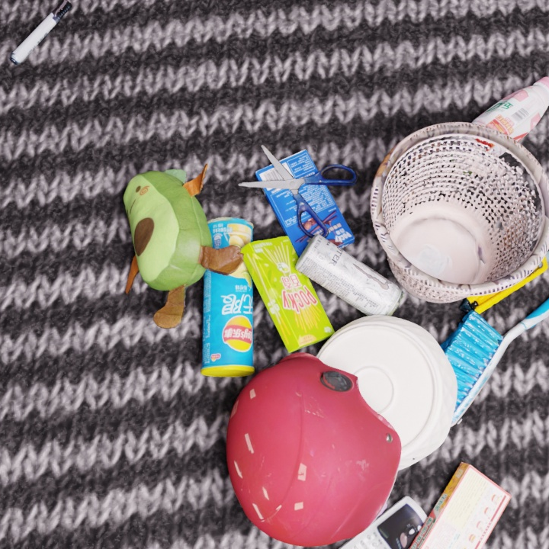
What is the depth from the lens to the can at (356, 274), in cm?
96.5
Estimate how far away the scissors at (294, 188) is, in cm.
100.5
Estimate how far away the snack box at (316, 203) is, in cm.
102.0
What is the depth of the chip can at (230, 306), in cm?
95.8
